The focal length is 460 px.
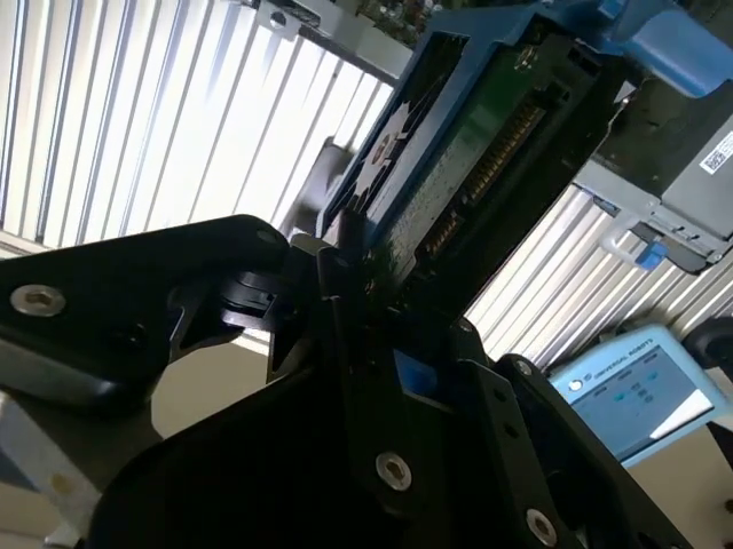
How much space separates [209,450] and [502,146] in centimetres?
8.3

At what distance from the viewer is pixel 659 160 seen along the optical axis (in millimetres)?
318

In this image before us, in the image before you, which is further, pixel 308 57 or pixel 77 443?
pixel 308 57

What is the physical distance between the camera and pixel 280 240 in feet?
0.366

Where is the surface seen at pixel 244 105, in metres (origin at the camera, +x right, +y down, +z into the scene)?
(-0.113, -0.157, 0.425)

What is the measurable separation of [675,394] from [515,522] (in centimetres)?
63.8

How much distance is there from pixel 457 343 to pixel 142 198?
1.479 ft

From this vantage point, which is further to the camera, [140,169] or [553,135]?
[140,169]

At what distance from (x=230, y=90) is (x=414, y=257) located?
1.225 ft

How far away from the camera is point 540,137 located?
0.097 m

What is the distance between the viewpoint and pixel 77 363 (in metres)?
0.063

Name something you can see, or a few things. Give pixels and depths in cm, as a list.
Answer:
- disk (458,125): 11.9 cm

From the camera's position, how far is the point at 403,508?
62 mm

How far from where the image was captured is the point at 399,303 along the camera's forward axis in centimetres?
11.5

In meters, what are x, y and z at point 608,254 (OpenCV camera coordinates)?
(0.273, -0.020, 0.505)

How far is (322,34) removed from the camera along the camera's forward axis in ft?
0.865

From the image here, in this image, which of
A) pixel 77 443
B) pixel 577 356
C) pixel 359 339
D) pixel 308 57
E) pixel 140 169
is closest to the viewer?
pixel 77 443

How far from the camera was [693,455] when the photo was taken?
197.5 centimetres
